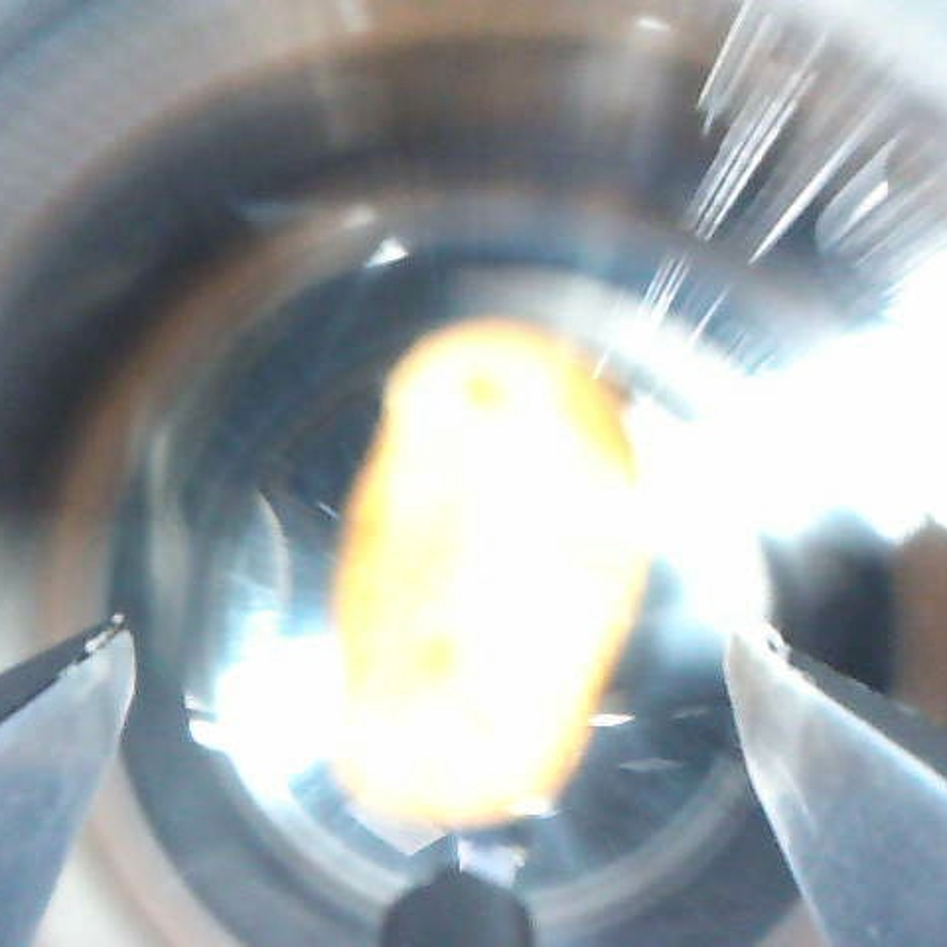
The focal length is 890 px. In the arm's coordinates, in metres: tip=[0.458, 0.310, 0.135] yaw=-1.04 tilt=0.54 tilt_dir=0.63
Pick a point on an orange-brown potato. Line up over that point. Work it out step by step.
Orange-brown potato: at (480, 594)
Spot straight below the gripper: (451, 638)
Offset right in the picture ≈ 0.005 m
Offset up in the picture ≈ 0.007 m
Picture right, in the arm's axes = (cos(yaw), sin(yaw)) = (cos(-1.04), sin(-1.04)) = (0.506, -0.862)
Picture up, in the arm's axes = (-sin(yaw), cos(yaw)) = (0.862, 0.506)
Move = offset right × picture right + offset up × picture up = 0.005 × (0.506, -0.862) + 0.007 × (0.862, 0.506) = (0.009, -0.001) m
Goal = tip + move = (0.458, 0.310) + (0.009, -0.001) = (0.467, 0.309) m
Length of the move = √(0.009² + (-0.001)²) = 0.009 m
Lined up already (within 0.02 m)? 0.009 < 0.02, so yes
